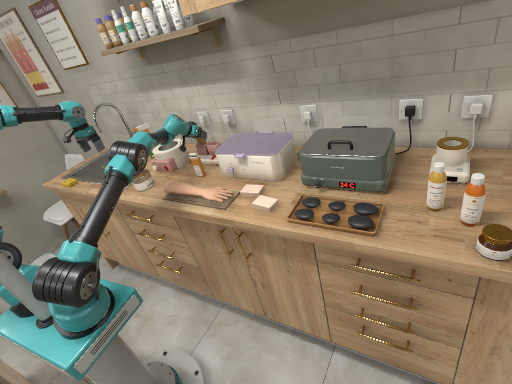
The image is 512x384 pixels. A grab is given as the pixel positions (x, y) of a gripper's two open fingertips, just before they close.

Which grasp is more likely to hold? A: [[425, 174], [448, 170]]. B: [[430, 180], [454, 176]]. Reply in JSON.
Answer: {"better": "A", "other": "slips"}

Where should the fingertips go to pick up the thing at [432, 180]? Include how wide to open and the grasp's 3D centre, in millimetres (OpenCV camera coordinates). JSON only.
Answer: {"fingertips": [[422, 174], [453, 172]], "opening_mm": 78, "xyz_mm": [534, -55, 865]}

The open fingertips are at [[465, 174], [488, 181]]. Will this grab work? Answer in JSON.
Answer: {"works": false, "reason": "misses"}

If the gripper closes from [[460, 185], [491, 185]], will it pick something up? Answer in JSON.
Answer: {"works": true}

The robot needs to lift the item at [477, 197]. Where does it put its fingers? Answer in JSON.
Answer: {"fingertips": [[466, 183], [486, 188]]}

